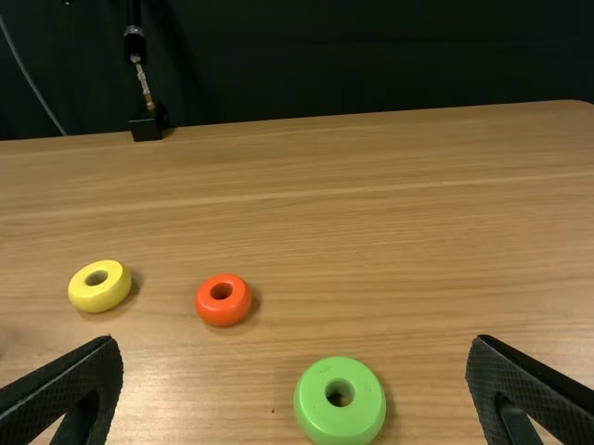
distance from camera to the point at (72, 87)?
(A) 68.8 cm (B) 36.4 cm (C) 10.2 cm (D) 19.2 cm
A
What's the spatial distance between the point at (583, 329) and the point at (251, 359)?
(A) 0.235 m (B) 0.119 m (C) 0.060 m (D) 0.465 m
A
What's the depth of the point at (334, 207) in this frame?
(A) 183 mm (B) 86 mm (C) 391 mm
C
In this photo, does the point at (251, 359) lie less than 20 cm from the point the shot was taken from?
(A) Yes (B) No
B
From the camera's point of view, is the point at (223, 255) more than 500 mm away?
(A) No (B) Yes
A
